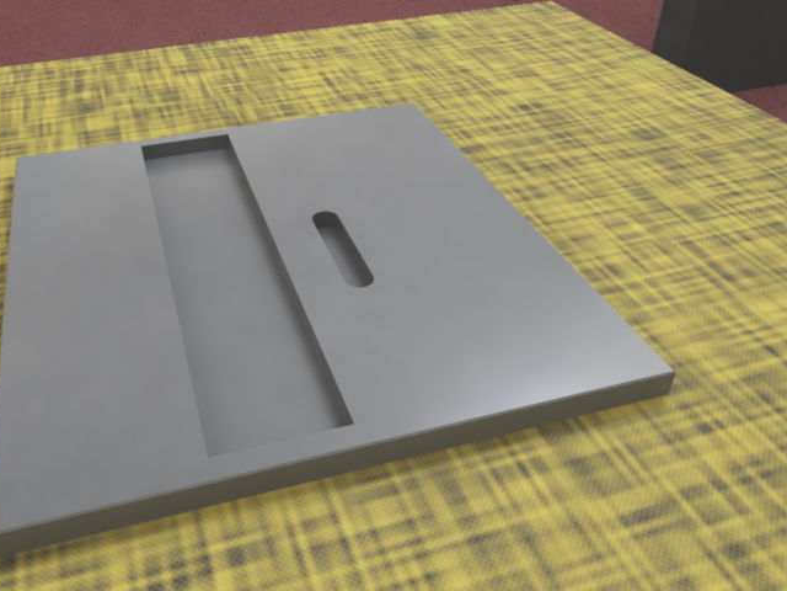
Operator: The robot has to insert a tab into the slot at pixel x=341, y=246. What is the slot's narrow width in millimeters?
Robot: 9
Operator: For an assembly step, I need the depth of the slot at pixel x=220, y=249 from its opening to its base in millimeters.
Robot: 6
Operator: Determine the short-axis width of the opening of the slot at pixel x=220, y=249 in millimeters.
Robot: 36
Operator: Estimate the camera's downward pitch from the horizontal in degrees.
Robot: 37
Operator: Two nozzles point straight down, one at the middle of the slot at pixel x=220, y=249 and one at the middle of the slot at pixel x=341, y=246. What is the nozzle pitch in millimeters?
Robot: 39
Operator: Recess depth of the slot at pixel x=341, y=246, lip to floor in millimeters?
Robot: 6
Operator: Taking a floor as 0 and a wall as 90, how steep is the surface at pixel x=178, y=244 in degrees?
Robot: 0
